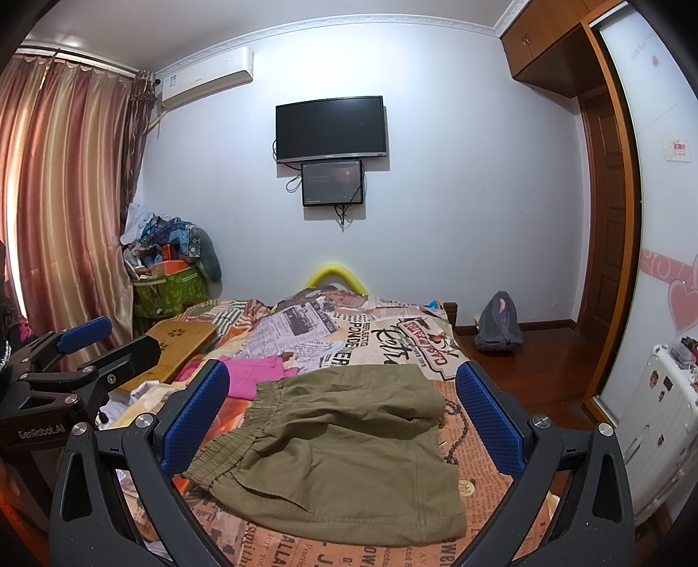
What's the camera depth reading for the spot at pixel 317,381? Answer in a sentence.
Seen from the camera, the spot at pixel 317,381 lies at a depth of 57.0 cm.
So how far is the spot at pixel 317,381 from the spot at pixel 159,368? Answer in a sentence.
The distance from the spot at pixel 317,381 to the spot at pixel 159,368 is 60.2 cm.
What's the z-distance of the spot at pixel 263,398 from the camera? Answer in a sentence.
The scene depth at the spot at pixel 263,398 is 51.6 cm.
